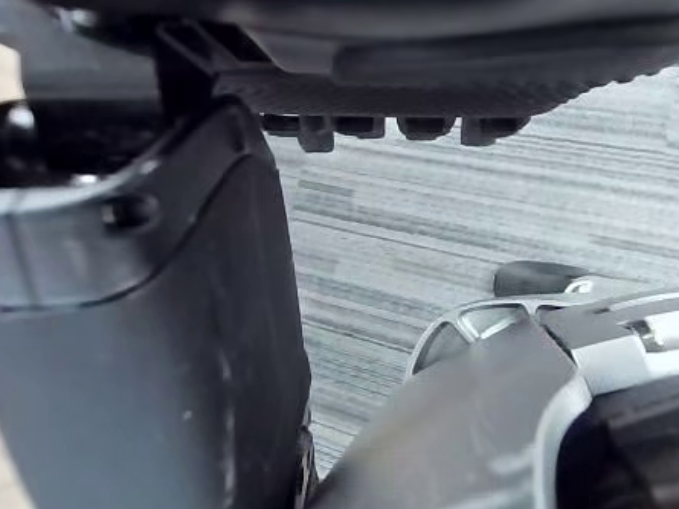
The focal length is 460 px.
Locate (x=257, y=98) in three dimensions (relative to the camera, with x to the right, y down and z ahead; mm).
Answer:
(-14, -26, 76)

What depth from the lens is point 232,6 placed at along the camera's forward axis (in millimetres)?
48

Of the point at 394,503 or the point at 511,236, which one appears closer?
the point at 394,503

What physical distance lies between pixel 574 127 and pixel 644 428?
618 mm

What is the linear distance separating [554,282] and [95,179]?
58.2 centimetres

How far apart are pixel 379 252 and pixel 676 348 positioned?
1.875 ft

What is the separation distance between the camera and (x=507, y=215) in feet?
1.96

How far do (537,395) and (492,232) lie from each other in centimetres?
56.2

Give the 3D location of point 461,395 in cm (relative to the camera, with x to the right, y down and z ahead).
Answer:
(2.0, 2.3, 7.5)

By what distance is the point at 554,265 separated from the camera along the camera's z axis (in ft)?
1.88

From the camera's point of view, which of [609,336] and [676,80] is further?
[676,80]

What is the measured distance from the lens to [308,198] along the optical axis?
2.243 ft

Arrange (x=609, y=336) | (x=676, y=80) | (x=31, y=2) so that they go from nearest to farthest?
(x=31, y=2) < (x=609, y=336) < (x=676, y=80)

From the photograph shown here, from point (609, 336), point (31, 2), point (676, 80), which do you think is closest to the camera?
point (31, 2)

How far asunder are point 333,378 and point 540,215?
35.3cm

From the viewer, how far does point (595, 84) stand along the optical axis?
0.07 metres

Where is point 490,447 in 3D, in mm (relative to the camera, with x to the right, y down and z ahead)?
(20, 26, 63)

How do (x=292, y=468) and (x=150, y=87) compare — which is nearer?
(x=150, y=87)

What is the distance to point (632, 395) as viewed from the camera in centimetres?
6.5

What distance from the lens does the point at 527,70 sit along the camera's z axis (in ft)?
0.20

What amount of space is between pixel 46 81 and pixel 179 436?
0.04 metres

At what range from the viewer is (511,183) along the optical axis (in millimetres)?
599

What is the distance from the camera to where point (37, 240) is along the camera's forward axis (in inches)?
1.86
